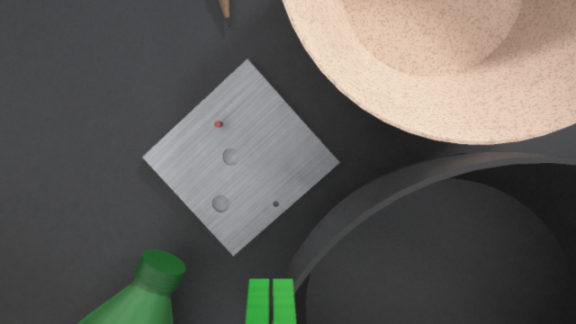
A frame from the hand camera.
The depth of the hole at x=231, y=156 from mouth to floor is 4 mm.
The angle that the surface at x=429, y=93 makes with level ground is 62 degrees.
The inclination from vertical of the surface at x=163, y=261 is 0 degrees.
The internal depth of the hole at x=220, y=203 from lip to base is 4 mm.
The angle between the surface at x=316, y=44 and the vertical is 23 degrees.
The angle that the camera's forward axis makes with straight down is 6 degrees.
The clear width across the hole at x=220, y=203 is 13 mm.
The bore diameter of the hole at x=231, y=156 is 12 mm.
